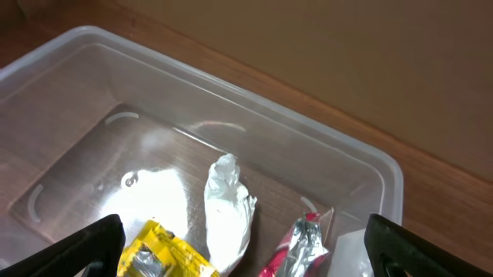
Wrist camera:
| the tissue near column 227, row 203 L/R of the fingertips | Left. |
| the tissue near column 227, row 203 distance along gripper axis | 10 cm. |
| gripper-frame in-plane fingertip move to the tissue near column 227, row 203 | 2 cm left, 7 cm down. |
